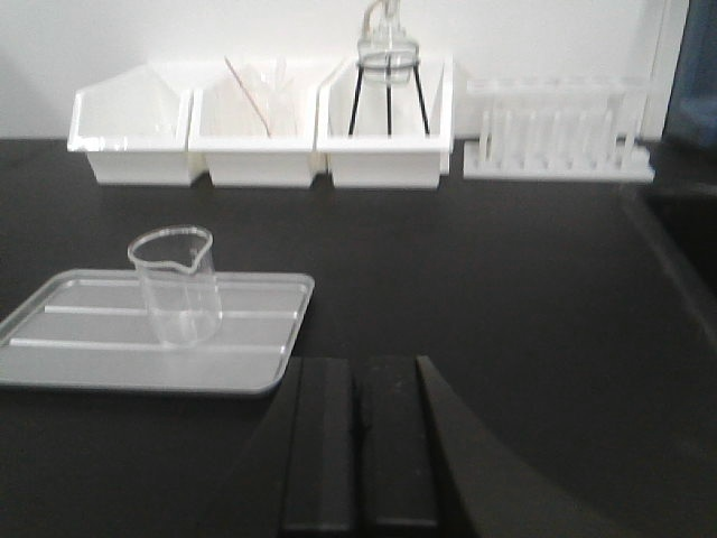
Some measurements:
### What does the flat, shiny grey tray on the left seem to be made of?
It seems to be made of metal.

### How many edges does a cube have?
A cube has twelve edges.

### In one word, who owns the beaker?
Unknown

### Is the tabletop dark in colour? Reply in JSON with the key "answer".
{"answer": "yes"}

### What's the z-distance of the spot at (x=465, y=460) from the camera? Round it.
About 3in.

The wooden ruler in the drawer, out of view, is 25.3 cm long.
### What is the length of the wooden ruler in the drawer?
The wooden ruler in the drawer is 25.3 cm long.

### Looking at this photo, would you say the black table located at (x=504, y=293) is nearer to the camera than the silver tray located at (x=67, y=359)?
No.

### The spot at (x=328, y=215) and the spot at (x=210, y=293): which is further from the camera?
The spot at (x=328, y=215).

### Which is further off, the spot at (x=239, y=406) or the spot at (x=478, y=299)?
The spot at (x=478, y=299).

